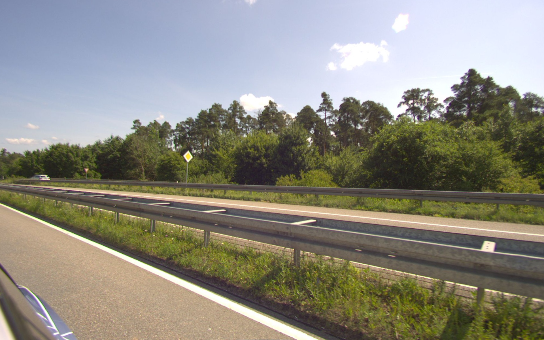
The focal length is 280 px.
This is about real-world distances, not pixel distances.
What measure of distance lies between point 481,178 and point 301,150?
17731mm

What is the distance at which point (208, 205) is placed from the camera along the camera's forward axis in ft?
41.1

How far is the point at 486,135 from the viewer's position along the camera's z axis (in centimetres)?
3041

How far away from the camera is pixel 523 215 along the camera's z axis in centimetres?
766

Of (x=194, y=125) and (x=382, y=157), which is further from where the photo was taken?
(x=194, y=125)

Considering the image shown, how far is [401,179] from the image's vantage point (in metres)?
27.1

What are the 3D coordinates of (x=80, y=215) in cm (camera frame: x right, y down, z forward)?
(-627, 150, 945)

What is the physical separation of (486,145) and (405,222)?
24938mm

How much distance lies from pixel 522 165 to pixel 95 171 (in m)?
74.1

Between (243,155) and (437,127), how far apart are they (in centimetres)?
2185

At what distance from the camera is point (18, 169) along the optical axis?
75.2 m

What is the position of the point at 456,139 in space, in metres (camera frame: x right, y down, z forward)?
(21.01, -3.21, 31.55)

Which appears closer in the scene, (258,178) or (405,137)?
(405,137)

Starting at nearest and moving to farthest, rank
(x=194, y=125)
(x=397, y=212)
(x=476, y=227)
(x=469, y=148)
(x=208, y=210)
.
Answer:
(x=476, y=227)
(x=397, y=212)
(x=208, y=210)
(x=469, y=148)
(x=194, y=125)

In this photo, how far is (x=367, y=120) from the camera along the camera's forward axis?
6508 cm

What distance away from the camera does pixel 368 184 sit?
33.1 metres

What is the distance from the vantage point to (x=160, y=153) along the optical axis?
228ft

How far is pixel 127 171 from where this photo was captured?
62.2 m

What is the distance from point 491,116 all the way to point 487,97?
19.7 feet

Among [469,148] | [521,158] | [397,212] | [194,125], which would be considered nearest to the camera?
[397,212]

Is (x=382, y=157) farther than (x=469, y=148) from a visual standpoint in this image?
Yes

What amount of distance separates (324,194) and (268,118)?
51.3m

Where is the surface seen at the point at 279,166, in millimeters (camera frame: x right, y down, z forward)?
(1436, -354, 34894)
